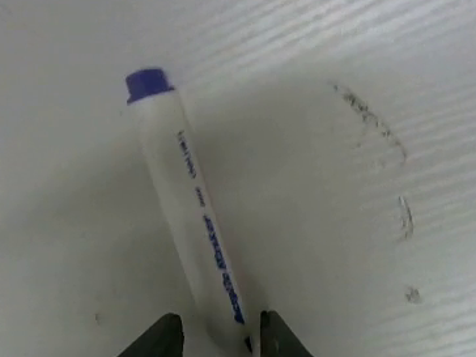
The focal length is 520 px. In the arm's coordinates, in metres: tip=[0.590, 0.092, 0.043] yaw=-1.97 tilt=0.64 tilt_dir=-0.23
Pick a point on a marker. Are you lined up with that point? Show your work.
Marker: at (153, 101)
Spot straight below the gripper: (221, 323)
Offset right in the picture ≈ -0.016 m
Offset up in the picture ≈ 0.062 m
Picture right, in the arm's axes = (cos(yaw), sin(yaw)) = (cos(-1.97), sin(-1.97)) = (-0.389, -0.921)
Picture up, in the arm's axes = (-sin(yaw), cos(yaw)) = (0.921, -0.389)
Move = offset right * picture right + offset up * picture up = -0.016 * (-0.389, -0.921) + 0.062 * (0.921, -0.389) = (0.063, -0.009) m
New position = tip + move = (0.590, 0.092) + (0.063, -0.009) = (0.653, 0.083) m
Distance to move = sqrt(0.063^2 + (-0.009)^2) = 0.064 m
Lined up (within 0.02 m)? 0.064 >= 0.02, so no
